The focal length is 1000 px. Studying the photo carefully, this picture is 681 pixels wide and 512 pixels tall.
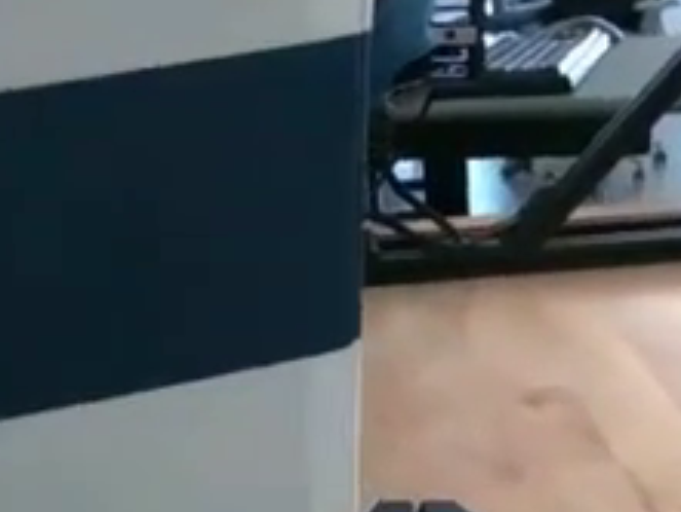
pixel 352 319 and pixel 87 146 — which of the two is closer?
pixel 87 146

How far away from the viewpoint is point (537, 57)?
3.982ft

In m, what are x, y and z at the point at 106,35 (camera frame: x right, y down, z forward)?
(-0.036, -0.034, 0.158)

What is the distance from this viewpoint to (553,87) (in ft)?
3.608

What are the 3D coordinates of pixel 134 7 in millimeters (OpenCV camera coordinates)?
(-32, -38, 158)

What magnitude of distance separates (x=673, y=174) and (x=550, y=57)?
0.389 metres

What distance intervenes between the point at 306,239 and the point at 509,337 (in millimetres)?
467

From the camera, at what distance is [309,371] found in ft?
0.622

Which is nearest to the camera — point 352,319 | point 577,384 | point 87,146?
point 87,146

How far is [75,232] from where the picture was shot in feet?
0.551

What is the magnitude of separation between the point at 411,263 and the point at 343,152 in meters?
0.575

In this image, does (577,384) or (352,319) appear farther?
(577,384)

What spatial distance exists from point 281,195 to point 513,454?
1.123 ft

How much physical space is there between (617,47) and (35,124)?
1.297 meters

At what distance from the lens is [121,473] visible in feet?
0.612

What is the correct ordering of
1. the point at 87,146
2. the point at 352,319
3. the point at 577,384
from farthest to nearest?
the point at 577,384 → the point at 352,319 → the point at 87,146

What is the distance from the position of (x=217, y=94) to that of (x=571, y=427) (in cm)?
38.5

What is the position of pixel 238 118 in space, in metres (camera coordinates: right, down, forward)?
(-0.017, -0.022, 0.168)

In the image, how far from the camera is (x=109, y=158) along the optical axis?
0.542 ft

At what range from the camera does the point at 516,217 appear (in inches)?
30.12

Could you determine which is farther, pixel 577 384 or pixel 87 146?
pixel 577 384

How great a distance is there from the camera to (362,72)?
17.7 cm

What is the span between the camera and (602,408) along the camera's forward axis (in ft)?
1.718
